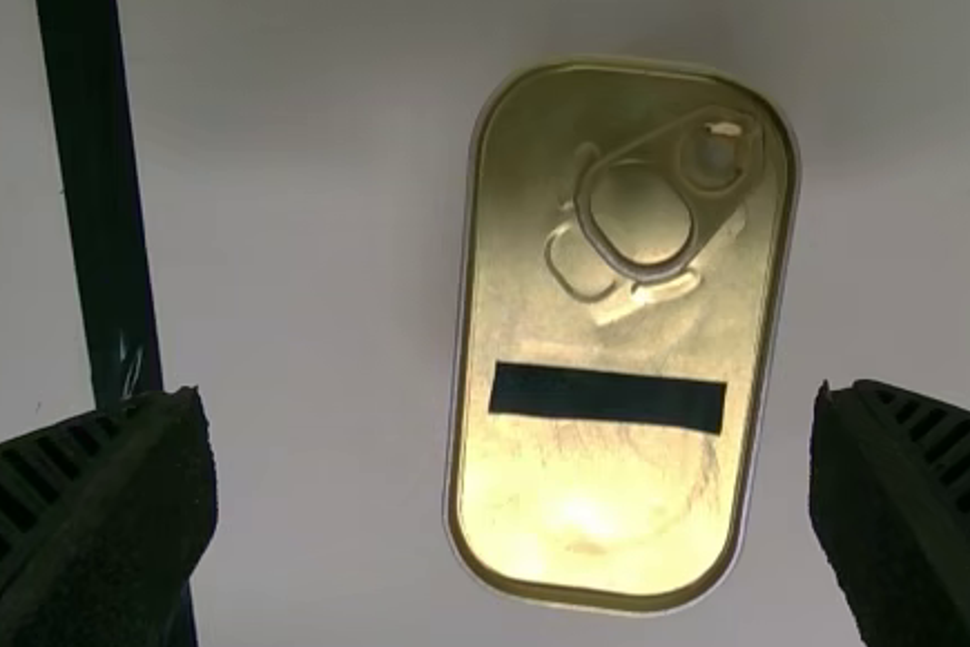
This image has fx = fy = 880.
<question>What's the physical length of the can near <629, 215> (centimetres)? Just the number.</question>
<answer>10.0</answer>
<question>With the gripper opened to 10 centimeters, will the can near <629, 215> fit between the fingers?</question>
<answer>yep</answer>
